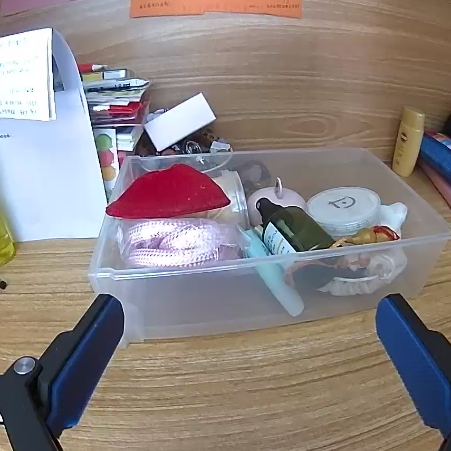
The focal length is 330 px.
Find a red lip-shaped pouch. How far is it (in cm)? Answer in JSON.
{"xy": [169, 194], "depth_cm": 20.1}
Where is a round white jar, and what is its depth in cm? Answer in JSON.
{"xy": [344, 204], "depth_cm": 26.2}
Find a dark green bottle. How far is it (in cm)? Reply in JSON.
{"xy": [295, 231], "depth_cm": 22.2}
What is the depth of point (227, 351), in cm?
21.4
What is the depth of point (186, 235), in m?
0.17
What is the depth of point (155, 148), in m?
0.34
